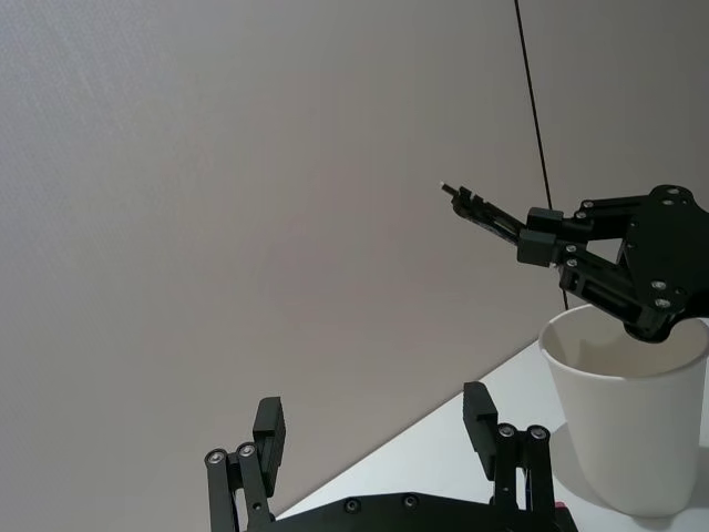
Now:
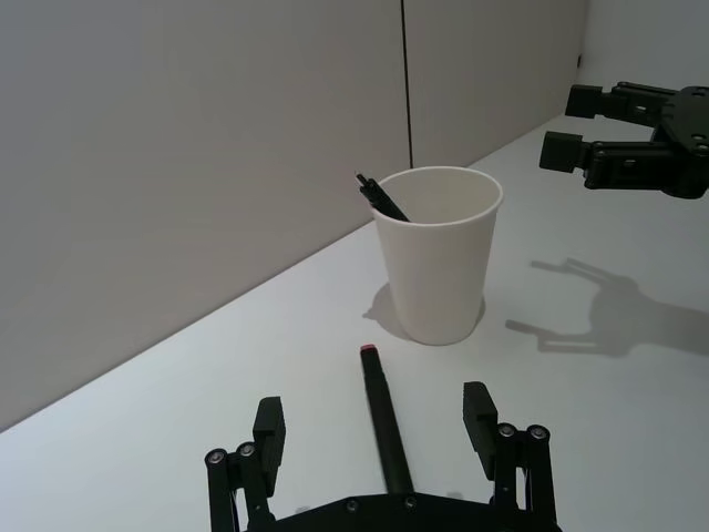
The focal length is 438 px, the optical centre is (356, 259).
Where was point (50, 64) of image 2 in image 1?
[249, 248]
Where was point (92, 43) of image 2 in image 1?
[279, 226]
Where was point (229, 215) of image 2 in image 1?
[386, 360]
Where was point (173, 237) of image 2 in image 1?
[336, 386]
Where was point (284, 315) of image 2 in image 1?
[446, 466]
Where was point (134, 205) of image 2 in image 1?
[305, 358]
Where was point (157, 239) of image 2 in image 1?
[323, 389]
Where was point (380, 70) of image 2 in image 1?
[521, 207]
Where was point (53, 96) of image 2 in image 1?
[249, 273]
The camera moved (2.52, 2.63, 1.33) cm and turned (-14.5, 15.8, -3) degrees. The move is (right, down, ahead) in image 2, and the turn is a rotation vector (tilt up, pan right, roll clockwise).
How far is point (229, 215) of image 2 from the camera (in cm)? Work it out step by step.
Match in image 1: (386, 360)
Lens distortion: small
Corrected for the turn = (386, 360) rotated by (14.5, -15.8, 3) degrees = (262, 246)
Disparity in x = 262 − 229 = 33 px
Pixels from centre = 262 − 356 = -94 px
Depth = (focal length × move right − pixels from centre × move ahead) ÷ disparity = (438 × 2.52 − (-94) × 1.33) ÷ 33 = (1103.76 − (-125.02)) ÷ 33 = 1228.78 ÷ 33 = 37.2 cm
